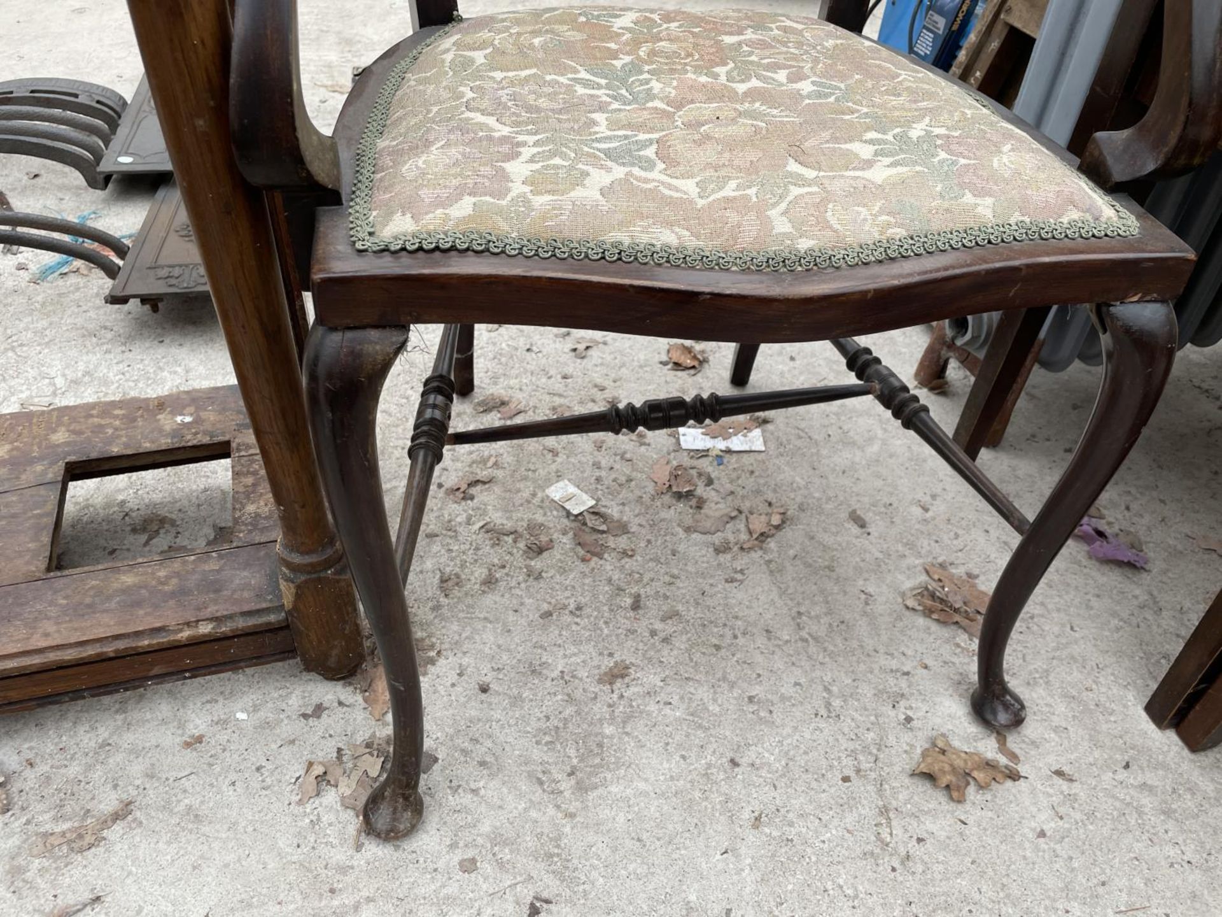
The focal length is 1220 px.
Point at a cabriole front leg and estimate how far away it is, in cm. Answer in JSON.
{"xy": [368, 542], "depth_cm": 68.4}
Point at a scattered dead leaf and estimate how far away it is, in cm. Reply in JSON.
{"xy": [961, 768], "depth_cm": 86.9}
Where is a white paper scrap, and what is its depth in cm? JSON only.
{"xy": [721, 444], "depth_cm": 116.7}
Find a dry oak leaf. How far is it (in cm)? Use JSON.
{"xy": [81, 833], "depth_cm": 81.7}
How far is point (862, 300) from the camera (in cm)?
63.9
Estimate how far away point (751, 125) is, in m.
0.725
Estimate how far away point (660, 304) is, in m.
0.632
